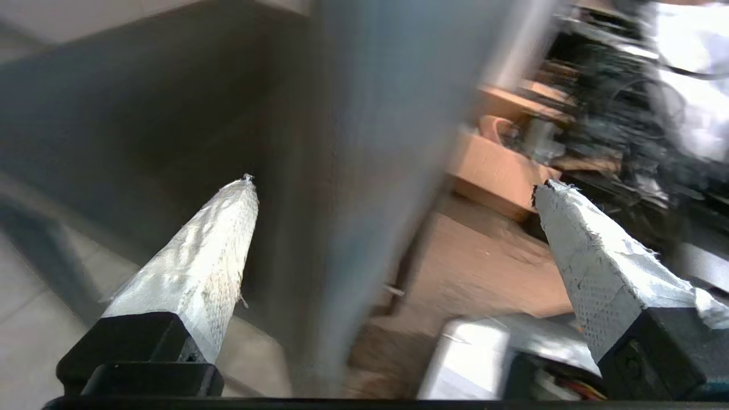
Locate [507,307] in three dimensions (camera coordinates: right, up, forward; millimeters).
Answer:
(369, -253, 956)

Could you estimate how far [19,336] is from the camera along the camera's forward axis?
71.1 cm

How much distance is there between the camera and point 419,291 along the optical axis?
942mm

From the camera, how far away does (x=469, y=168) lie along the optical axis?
101.2 centimetres

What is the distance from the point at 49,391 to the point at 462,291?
2.898ft

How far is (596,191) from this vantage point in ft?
3.019

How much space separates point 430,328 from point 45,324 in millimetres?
810

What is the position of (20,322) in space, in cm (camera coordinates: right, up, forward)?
(-68.8, -22.4, 72.9)

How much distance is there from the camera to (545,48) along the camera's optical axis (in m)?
1.081

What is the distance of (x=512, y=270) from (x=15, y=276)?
3.946ft

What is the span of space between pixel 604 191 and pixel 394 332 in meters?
0.625

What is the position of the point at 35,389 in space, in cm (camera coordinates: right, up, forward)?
(-59.2, -32.1, 65.7)

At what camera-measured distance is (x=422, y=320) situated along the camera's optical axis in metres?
0.886

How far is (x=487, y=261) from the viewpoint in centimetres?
105.2

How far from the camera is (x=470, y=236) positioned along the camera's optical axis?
1110mm

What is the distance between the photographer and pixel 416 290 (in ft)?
3.094
